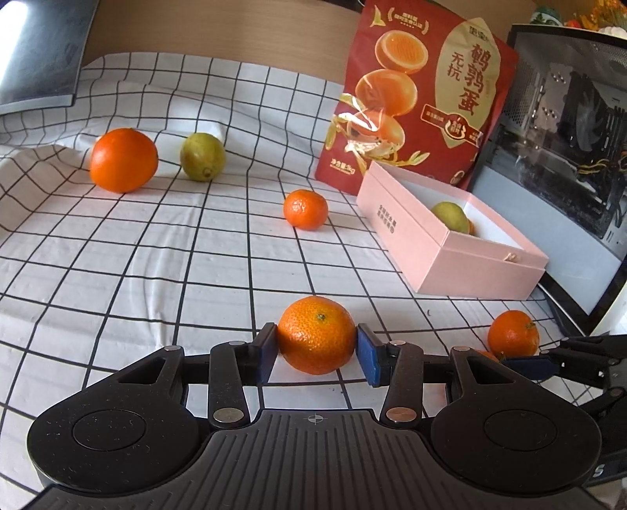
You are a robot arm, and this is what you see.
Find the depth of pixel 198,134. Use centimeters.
31.6cm from the camera.

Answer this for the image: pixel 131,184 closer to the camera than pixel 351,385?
no

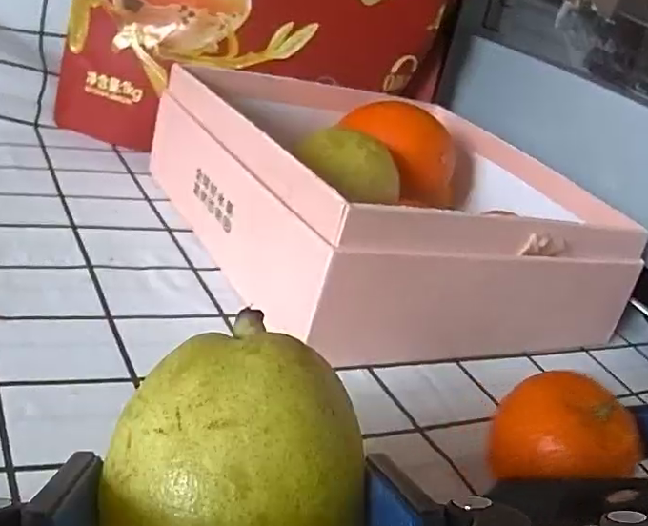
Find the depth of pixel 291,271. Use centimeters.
26.8cm from the camera.

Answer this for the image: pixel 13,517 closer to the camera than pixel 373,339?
yes

